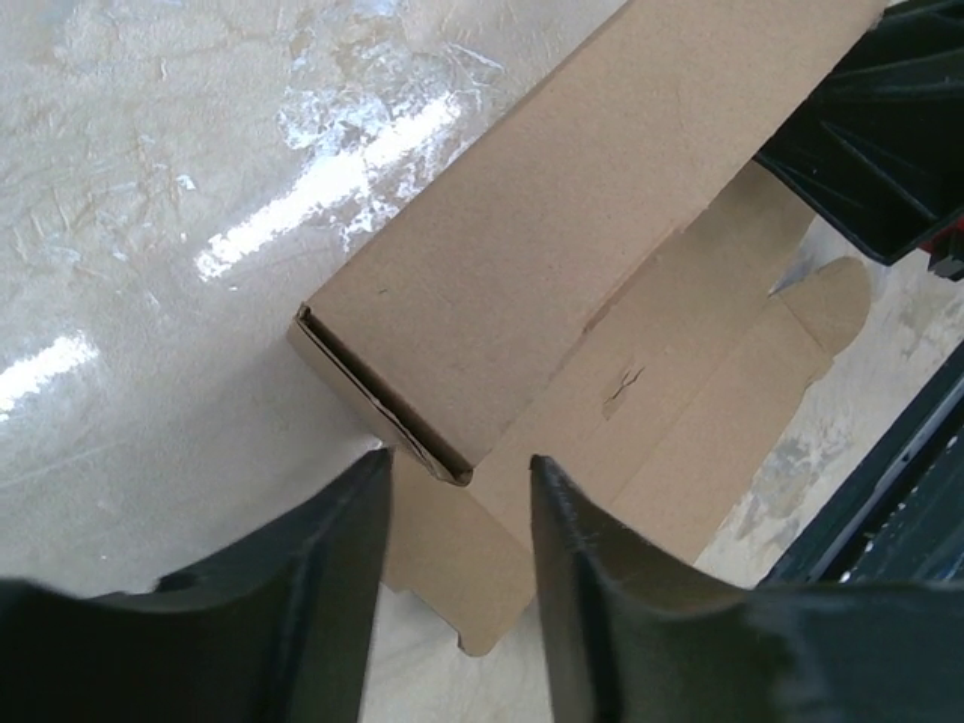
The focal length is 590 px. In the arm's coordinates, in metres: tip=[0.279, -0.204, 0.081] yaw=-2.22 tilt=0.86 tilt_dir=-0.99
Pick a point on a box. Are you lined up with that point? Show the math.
Box: at (454, 317)
Going straight down, the gripper lands at: (394, 425)
Offset right in the image ≈ -0.009 m (as if seen from straight overhead; perspective puts the point's pixel right of the landing spot)
Offset up in the image ≈ 0.036 m
Image right, in the arm's axes = (cos(yaw), sin(yaw)) = (cos(-2.22), sin(-2.22)) = (-0.605, -0.797)
Image up, in the arm's axes = (-sin(yaw), cos(yaw)) = (0.797, -0.605)
Move = offset right · image right + offset up · image up = -0.009 · (-0.605, -0.797) + 0.036 · (0.797, -0.605) = (0.034, -0.015) m
New position = tip + move = (0.279, -0.204) + (0.034, -0.015) = (0.313, -0.219) m
Distance to move = √(0.034² + (-0.015)²) = 0.037 m
Lined up (within 0.02 m)? 0.037 ≥ 0.02, so no
